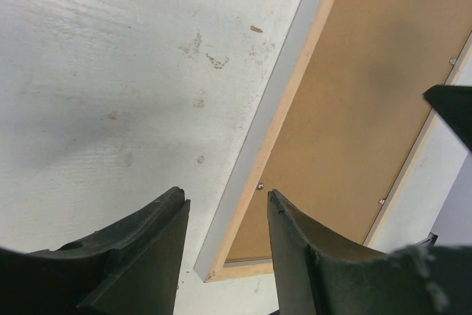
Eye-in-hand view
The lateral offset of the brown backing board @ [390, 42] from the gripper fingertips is 18 cm to the right.
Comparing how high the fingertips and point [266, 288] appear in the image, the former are higher.
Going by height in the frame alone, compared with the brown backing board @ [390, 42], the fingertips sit lower.
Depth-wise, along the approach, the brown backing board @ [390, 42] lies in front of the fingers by 23 cm.
